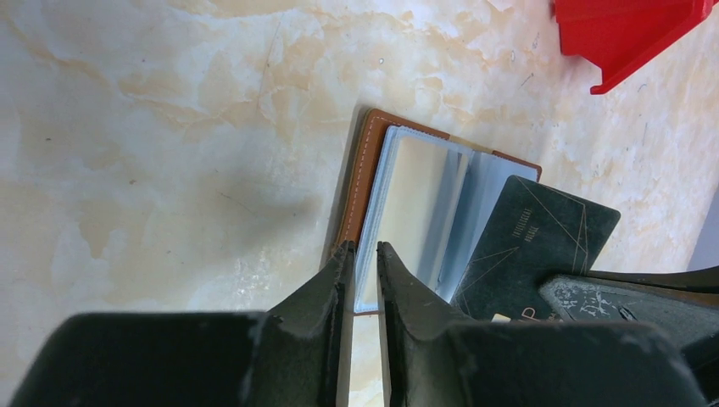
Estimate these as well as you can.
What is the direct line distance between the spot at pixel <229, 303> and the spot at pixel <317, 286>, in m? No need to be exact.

0.07 meters

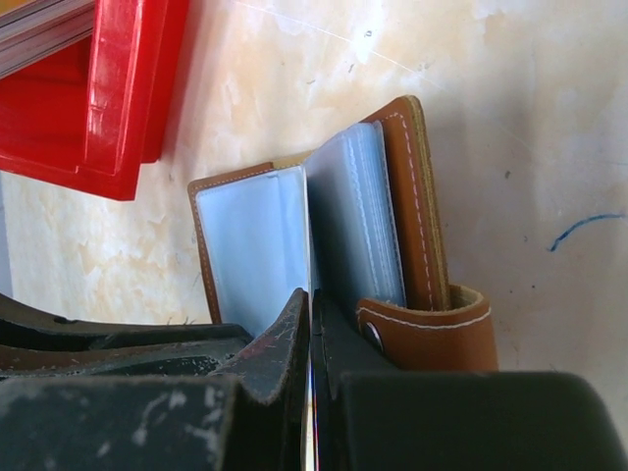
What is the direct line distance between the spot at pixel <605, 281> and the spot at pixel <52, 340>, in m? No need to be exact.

0.20 meters

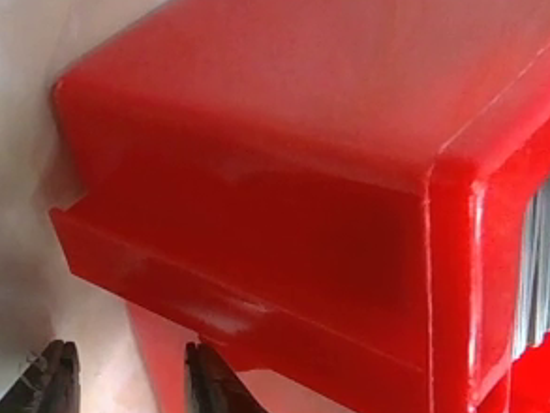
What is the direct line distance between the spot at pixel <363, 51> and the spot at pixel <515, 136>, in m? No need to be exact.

0.03 meters

